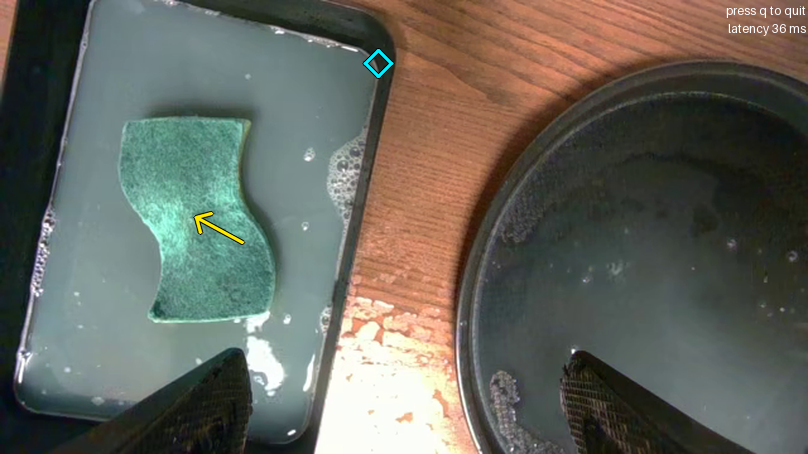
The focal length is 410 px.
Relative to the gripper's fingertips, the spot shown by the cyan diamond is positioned 18 mm left, 51 mm up and 208 mm forward.
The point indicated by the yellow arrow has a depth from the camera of 222 mm.
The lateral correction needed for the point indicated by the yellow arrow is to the left.
